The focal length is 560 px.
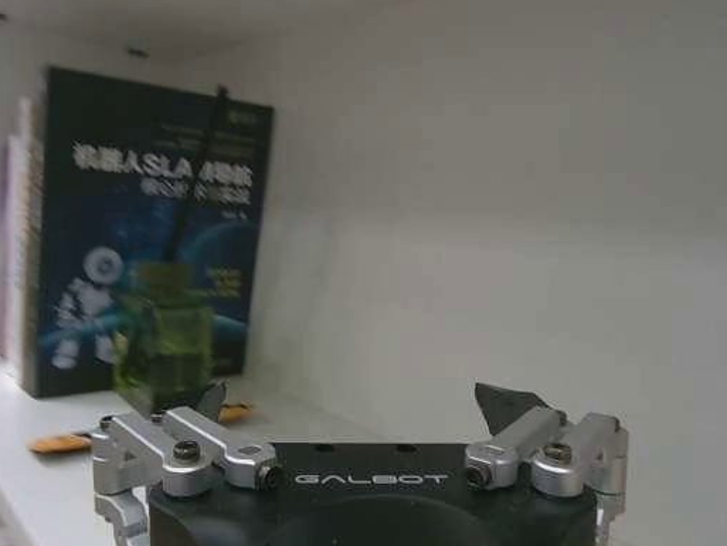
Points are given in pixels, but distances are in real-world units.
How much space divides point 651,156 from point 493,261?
4.08 inches

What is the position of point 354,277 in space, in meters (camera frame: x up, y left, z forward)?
(-0.003, 0.007, 0.436)

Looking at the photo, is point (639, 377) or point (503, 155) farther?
point (503, 155)

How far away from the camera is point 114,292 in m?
0.447

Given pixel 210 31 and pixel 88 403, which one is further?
pixel 210 31

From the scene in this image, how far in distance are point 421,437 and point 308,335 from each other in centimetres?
13.5

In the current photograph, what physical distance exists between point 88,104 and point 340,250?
0.744 ft

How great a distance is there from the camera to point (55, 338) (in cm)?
42.3

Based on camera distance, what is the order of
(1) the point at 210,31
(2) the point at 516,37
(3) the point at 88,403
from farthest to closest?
(1) the point at 210,31, (3) the point at 88,403, (2) the point at 516,37

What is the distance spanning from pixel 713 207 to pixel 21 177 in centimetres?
47.7

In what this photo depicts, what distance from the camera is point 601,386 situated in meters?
0.308

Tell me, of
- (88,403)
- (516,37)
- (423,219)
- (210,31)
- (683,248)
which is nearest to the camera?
(683,248)

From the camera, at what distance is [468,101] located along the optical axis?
36.3cm

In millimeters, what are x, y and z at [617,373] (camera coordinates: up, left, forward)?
(-53, -134, 302)

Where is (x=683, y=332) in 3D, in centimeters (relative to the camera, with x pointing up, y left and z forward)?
(-2.9, -15.6, 28.1)

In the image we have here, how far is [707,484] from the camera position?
0.901ft

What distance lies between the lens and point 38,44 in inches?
20.71

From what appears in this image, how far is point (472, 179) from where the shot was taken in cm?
36.2

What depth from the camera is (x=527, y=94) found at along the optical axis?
1.098 ft

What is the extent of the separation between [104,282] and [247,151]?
0.551 feet

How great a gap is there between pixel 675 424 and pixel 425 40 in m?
0.279

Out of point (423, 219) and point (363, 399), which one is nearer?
point (423, 219)

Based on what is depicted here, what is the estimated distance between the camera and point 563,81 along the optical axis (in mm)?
320
